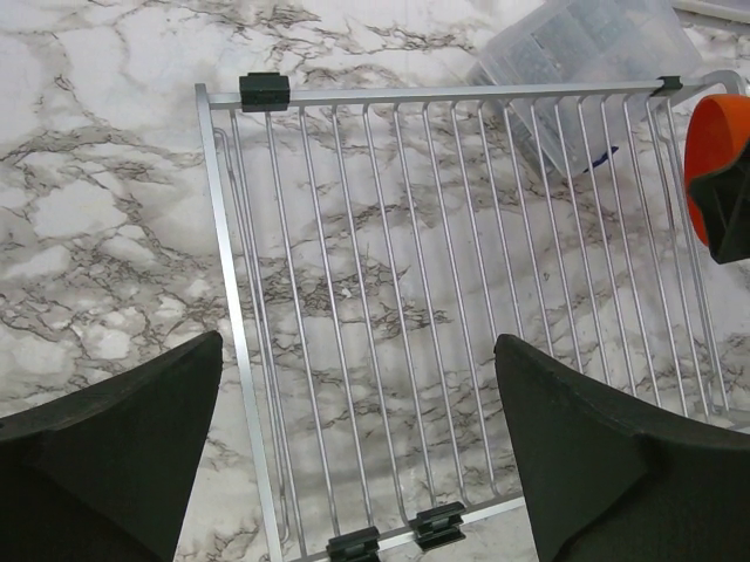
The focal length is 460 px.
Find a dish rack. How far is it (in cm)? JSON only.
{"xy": [376, 280], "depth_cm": 37.7}
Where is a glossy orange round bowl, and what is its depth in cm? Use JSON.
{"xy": [720, 123], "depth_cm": 32.0}
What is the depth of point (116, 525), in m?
0.089
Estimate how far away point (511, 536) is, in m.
0.384
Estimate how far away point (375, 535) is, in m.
0.270
